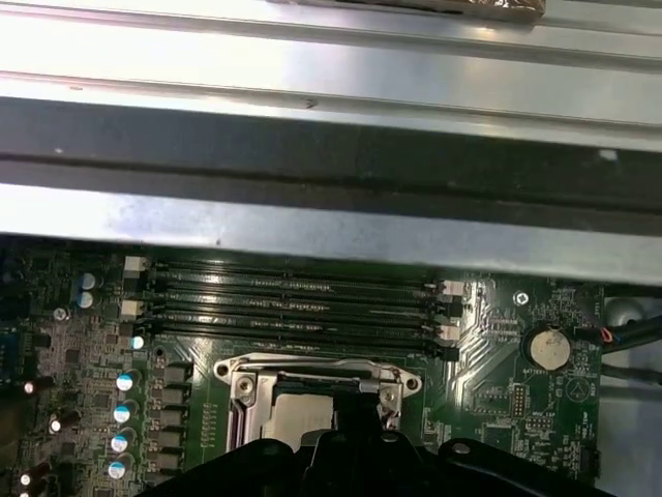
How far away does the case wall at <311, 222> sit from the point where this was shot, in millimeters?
approx. 57 mm
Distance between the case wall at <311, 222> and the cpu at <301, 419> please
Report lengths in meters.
approx. 0.161 m
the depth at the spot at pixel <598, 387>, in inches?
approx. 8.1 in
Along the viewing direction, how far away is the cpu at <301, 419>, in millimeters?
approx. 194 mm
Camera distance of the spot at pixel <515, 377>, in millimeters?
approx. 205 mm
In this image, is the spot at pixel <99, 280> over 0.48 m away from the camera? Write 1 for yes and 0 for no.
0
